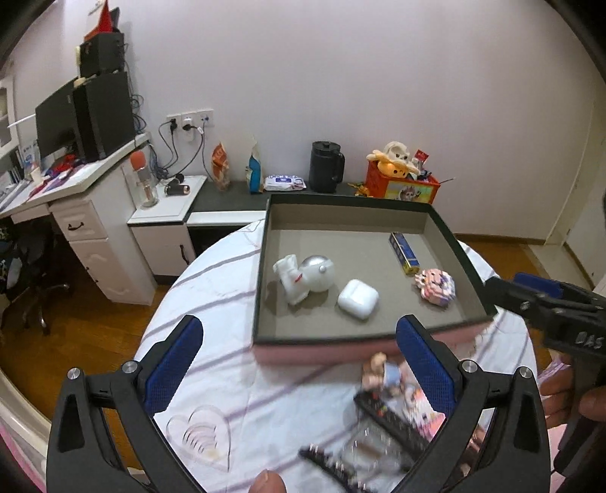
Operator: What depth does the camera see the spot at pixel [117, 211] at? Reply in plain English.
Robot: Estimated at 75.0 centimetres.
Operator: i need the depth for the spot at pixel [113, 155]
Reply in plain English.
Robot: Depth: 67.4 centimetres.
Operator: Depth of the spot at pixel [396, 193] from the viewer? Reply in plain English.
Robot: About 98.0 centimetres.
Operator: Checking: how far is the spot at pixel [444, 140] from the spot at pixel [117, 211]? Reply in plain English.
Robot: It's about 165.1 centimetres.
Operator: What is the depth value of the spot at pixel [444, 140]? Reply in plain English.
Robot: Roughly 101.0 centimetres.
Operator: What distance is the spot at pixel [136, 159] from the camera at? Reply in plain English.
Robot: Estimated at 73.2 centimetres.
Operator: Distance of the spot at pixel [132, 109] from the lens? Reply in plain English.
Robot: 75.1 centimetres from the camera.
Operator: how far away is the spot at pixel [136, 159] from the spot at pixel [113, 155]
Reply in plain English.
Robot: That's roughly 11.4 centimetres.
